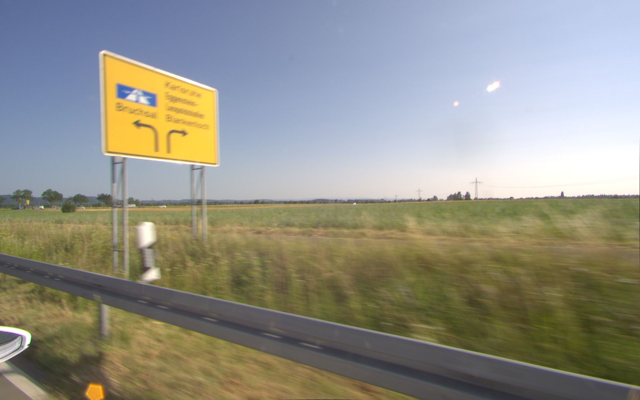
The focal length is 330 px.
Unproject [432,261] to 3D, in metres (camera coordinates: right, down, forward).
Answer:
(1.58, 0.75, 4.61)

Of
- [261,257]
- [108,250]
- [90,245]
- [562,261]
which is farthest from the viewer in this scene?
[90,245]

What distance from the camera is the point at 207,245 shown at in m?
7.06

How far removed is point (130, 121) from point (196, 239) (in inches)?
115

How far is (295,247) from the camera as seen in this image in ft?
20.2

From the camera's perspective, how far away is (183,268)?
6410 mm

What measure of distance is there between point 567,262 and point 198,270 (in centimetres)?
601

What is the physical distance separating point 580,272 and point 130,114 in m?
7.41

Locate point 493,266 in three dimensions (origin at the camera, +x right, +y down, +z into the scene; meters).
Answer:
(2.32, 0.78, 4.38)

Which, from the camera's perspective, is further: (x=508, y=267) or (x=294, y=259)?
(x=294, y=259)

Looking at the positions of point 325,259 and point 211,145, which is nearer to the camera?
point 325,259

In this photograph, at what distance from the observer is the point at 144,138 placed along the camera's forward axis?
6302 mm

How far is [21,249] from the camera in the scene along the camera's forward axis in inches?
387

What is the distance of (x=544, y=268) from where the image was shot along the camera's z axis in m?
4.03

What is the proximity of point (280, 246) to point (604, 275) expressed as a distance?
5.05 meters

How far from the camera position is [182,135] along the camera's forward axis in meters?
7.00

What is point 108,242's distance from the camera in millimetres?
9171

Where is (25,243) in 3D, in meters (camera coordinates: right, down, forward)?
(-9.68, 1.18, 10.73)

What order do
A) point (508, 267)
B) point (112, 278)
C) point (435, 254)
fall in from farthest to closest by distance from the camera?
point (112, 278) > point (435, 254) > point (508, 267)

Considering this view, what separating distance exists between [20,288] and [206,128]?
4.52 metres

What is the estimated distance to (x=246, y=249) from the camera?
6.74 meters

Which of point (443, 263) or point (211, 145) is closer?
point (443, 263)

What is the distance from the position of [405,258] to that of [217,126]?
530 cm
